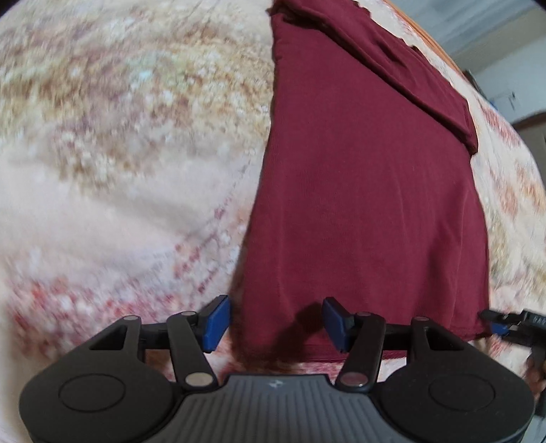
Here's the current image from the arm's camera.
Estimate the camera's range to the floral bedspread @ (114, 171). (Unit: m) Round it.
Around 0.13 metres
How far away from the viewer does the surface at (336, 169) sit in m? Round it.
Around 0.20 metres
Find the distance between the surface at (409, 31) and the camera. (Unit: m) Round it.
Around 0.40 metres
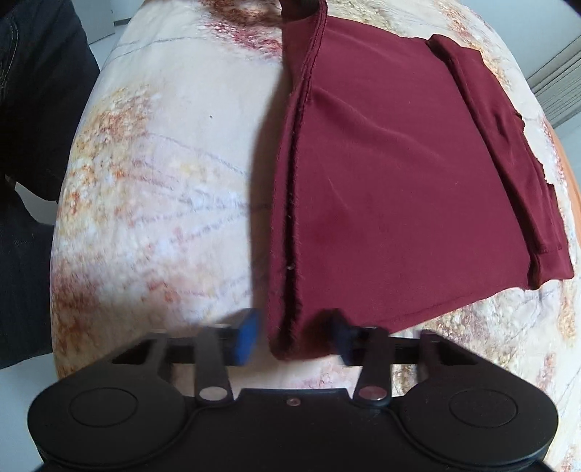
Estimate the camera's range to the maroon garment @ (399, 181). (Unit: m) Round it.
Around 0.22 metres
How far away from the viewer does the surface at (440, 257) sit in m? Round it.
Around 0.22 metres
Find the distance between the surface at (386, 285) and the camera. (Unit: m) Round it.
Around 0.19 metres
